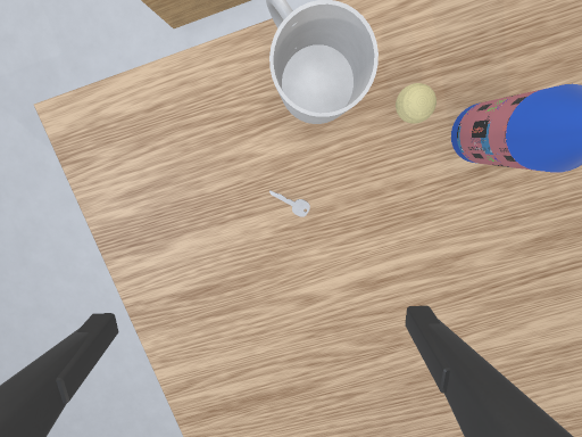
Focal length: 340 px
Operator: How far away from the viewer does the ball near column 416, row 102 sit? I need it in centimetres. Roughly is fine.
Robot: Roughly 33 cm
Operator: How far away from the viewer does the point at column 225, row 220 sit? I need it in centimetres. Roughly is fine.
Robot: Roughly 41 cm
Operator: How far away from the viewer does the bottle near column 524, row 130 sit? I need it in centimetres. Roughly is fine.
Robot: Roughly 25 cm
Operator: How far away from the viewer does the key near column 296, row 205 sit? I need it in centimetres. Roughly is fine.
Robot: Roughly 39 cm
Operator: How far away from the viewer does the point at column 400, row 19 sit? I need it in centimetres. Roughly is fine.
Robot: Roughly 35 cm
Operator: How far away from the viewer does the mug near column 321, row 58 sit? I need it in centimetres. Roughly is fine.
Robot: Roughly 36 cm
